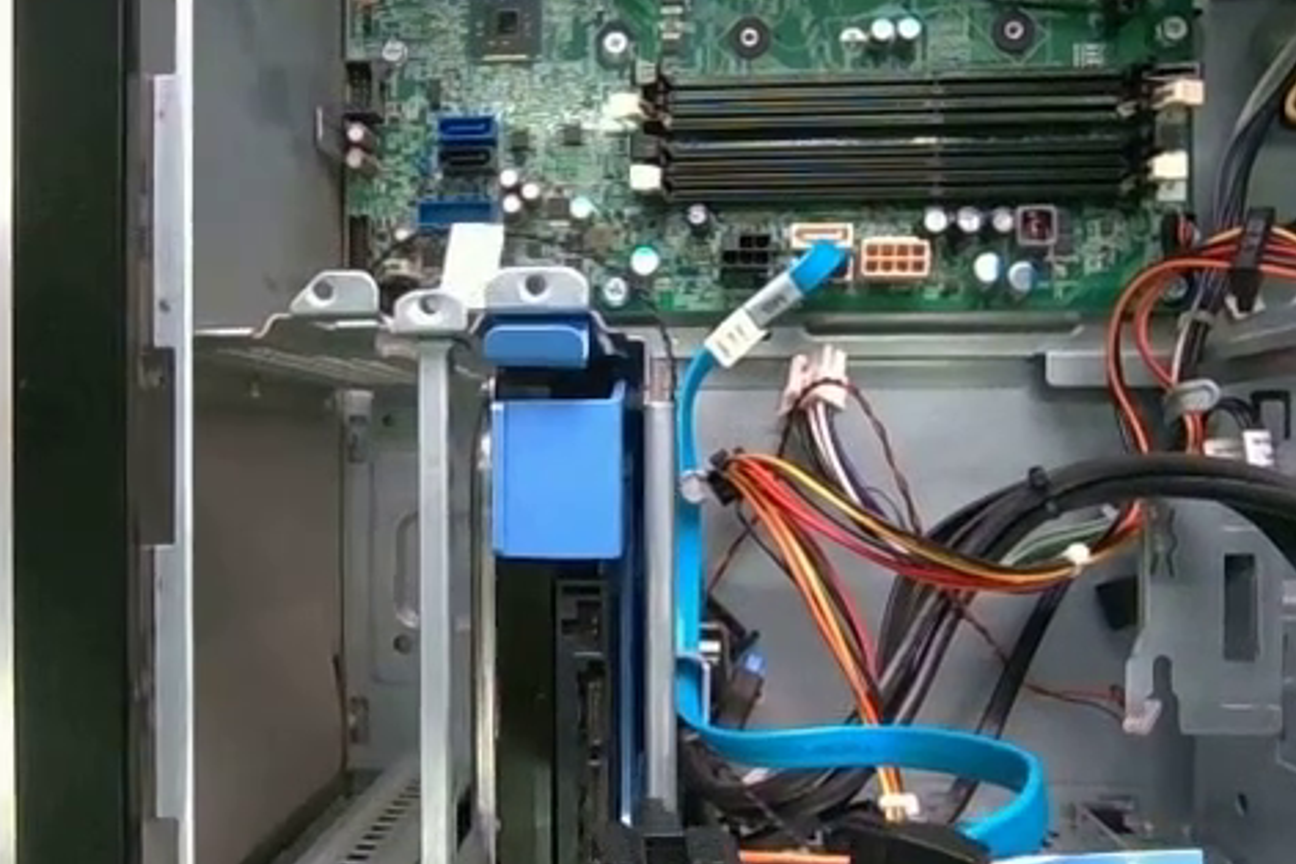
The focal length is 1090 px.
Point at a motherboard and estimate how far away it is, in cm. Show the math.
Location: (686, 31)
Edges: (348, 50), (1192, 50)
Size in pixels = 1192 - 348 = 844 px
Actual size ≈ 24.7 cm
Distance from the camera = focal length · actual size / size in pixels = 1090 · 24.7 / 844 = 31.9 cm
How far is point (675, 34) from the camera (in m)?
0.322
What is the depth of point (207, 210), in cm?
24.3
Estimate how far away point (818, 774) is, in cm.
26.6
